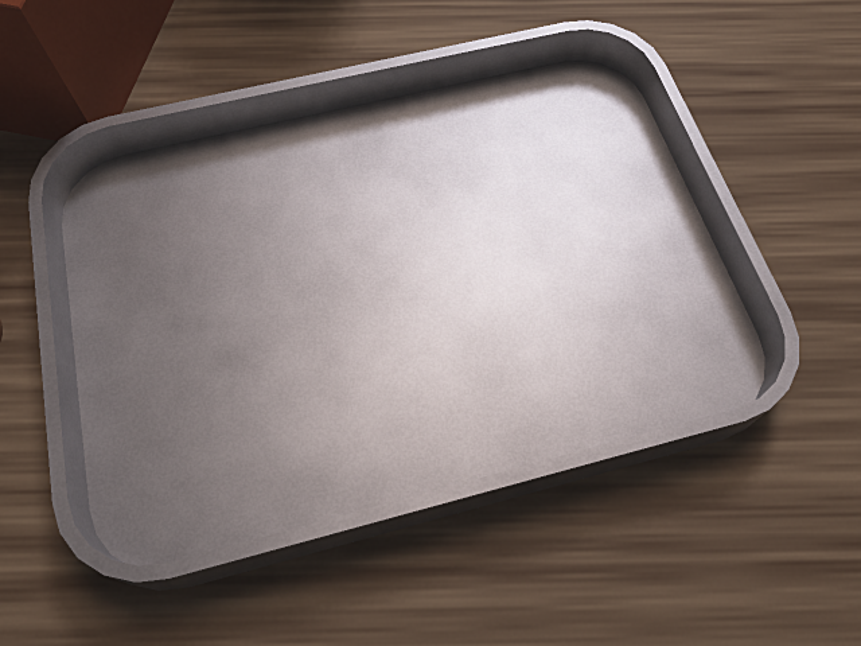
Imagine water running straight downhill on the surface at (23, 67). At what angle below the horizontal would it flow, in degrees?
90
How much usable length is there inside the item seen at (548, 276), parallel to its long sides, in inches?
8.2
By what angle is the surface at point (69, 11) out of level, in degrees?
90
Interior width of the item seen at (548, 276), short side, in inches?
5.7
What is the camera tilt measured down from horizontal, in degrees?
66
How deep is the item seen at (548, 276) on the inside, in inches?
0.6
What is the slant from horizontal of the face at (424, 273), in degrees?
0
